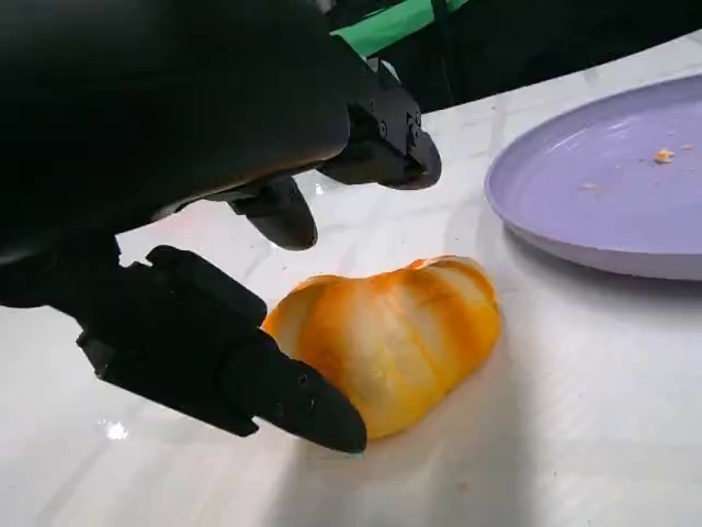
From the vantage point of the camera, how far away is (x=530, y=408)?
0.490ft

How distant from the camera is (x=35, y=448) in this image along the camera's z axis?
237 mm

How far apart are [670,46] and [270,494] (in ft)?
1.654

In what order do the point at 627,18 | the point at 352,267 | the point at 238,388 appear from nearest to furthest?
the point at 238,388 < the point at 352,267 < the point at 627,18

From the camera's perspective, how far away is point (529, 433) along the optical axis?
142 mm

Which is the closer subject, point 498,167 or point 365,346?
point 365,346

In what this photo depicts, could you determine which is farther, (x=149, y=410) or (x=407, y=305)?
(x=149, y=410)

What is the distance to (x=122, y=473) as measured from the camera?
0.642 feet

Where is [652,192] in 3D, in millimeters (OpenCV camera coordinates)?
(152, -38, 221)

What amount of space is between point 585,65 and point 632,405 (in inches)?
27.37

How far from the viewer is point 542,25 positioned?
2.173ft

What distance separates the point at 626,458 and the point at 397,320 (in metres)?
0.079

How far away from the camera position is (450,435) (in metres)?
0.152

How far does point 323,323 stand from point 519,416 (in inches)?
2.96

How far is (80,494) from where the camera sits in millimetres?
194

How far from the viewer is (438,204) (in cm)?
30.5

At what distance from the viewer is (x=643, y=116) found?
0.272m

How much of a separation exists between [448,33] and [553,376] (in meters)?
0.691

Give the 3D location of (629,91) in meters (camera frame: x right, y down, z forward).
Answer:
(0.175, -0.112, 0.275)

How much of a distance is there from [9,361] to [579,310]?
42.1cm

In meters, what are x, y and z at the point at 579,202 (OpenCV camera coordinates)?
(0.121, -0.034, 0.234)

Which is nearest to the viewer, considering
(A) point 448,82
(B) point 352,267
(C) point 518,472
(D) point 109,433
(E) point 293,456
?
(C) point 518,472

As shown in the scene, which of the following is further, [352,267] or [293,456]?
[352,267]
